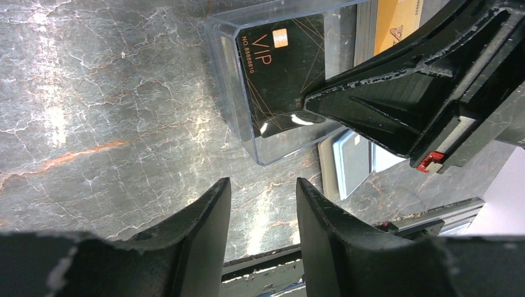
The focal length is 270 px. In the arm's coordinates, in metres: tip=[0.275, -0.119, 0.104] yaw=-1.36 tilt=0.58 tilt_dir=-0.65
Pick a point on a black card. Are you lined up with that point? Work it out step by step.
Black card: at (281, 46)
Going straight down, the gripper lands at: (211, 120)
Gap right in the picture ≈ 0.038 m
Gap up in the picture ≈ 0.063 m
Picture right, in the arm's axes = (cos(yaw), sin(yaw)) = (cos(-1.36), sin(-1.36)) = (0.209, -0.978)
Picture up, in the arm's axes = (-sin(yaw), cos(yaw)) = (0.978, 0.209)
Move = gap right × picture right + gap up × picture up = 0.038 × (0.209, -0.978) + 0.063 × (0.978, 0.209) = (0.070, -0.024) m
Target = tip + move = (0.275, -0.119) + (0.070, -0.024) = (0.345, -0.143) m
Distance to move = √(0.070² + (-0.024)²) = 0.074 m
Lined up (within 0.02 m)? 0.074 ≥ 0.02, so no
